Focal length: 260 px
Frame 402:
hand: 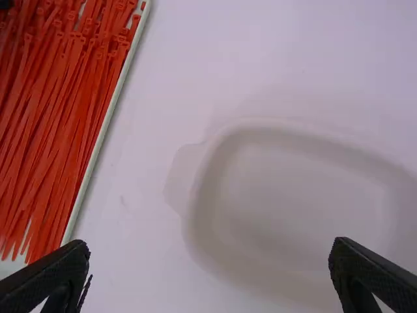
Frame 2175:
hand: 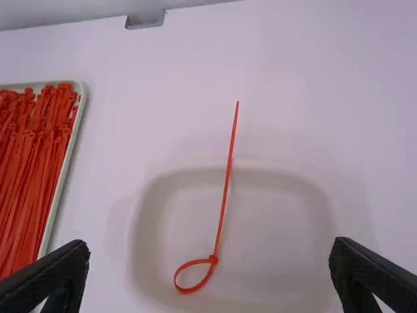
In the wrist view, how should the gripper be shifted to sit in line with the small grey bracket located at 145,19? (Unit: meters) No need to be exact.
left 0.10 meters and up 0.10 meters
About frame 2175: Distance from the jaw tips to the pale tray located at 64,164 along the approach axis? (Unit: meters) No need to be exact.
0.21 meters
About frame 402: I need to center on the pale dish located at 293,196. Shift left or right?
right
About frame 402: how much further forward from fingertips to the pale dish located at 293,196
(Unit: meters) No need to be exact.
0.13 meters
